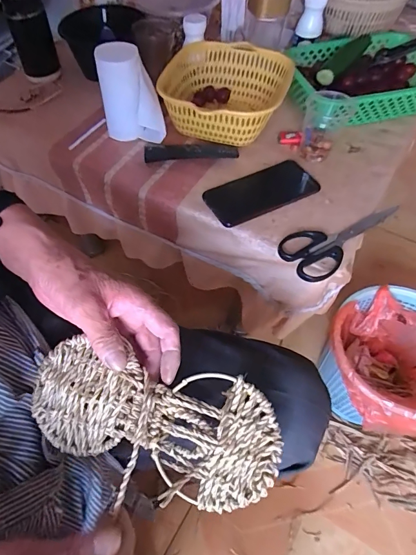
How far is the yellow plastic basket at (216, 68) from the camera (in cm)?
61.1
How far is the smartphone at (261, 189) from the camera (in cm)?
53.9
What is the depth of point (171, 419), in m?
0.298
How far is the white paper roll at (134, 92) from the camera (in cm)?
57.4
